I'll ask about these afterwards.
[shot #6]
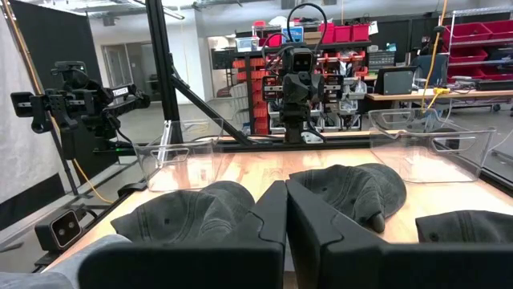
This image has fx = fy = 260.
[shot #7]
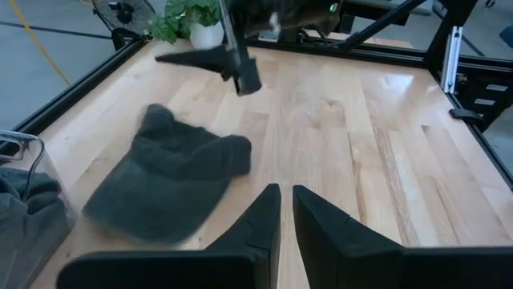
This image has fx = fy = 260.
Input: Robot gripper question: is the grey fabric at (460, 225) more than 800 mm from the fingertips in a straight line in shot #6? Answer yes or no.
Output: No
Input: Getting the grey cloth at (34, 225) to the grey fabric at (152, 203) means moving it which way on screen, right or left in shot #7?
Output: Right
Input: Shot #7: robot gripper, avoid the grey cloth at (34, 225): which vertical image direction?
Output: Up
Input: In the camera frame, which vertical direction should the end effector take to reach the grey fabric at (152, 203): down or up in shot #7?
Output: Down
